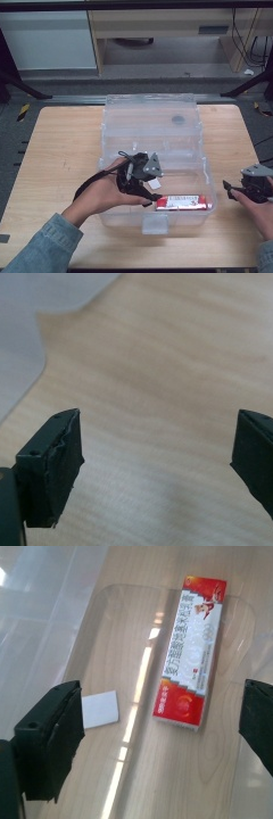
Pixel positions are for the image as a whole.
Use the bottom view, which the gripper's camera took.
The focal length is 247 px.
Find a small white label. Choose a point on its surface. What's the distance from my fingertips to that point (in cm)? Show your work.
Where the fingertips would meet: pixel (159, 696), depth ≈ 11.2 cm
Small white label: pixel (99, 710), depth ≈ 23.8 cm
Forward = object depth − fingertip depth = 23.8 − 11.2 = 12.6 cm
Right of the fingertips ≈ -4.5 cm
Down from the fingertips ≈ 2.1 cm
Distance = √(forward² + right² + down²) = √(12.6² + (-4.5)² + 2.1²) = 13.5 cm
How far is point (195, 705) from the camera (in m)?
0.201
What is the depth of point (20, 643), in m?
0.280
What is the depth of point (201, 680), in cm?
20.6
